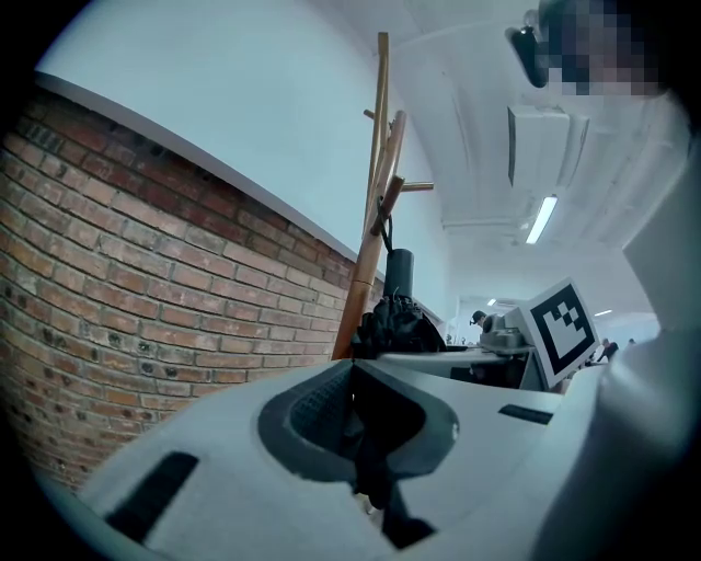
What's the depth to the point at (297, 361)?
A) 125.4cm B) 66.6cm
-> B)
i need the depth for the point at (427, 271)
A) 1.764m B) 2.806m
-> A)
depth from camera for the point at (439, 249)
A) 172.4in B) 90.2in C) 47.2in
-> B)
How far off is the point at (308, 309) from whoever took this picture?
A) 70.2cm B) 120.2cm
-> A)
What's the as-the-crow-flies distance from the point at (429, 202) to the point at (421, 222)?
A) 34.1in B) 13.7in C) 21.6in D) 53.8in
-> C)
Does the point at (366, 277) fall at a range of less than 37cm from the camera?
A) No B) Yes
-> B)
